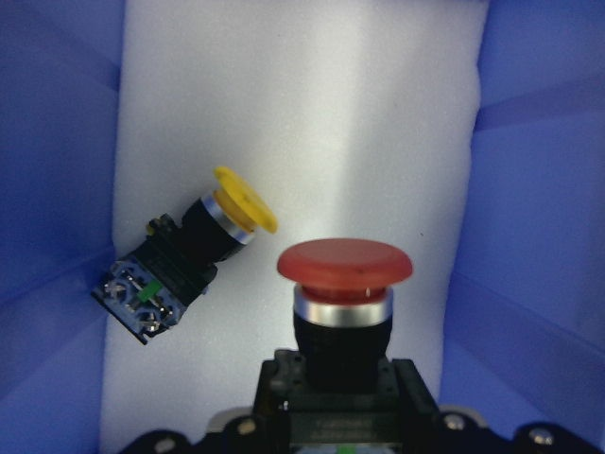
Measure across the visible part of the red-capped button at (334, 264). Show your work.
Actual span: about 4.2 cm
Edge pixels: (278, 261), (411, 270)
Span in the image = sqrt((411 - 278)^2 + (270 - 261)^2) = 133 px
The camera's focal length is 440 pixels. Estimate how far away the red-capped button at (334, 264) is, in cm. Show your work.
Depth = focal length * actual span / span in the image = 440 * 4.2 / 133 = 13.9 cm
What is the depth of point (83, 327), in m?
0.185
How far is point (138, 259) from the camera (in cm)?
18.4
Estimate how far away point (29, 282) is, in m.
0.139
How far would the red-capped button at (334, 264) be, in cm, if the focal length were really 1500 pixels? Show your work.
Depth = focal length * actual span / span in the image = 1500 * 4.2 / 133 = 47.4 cm
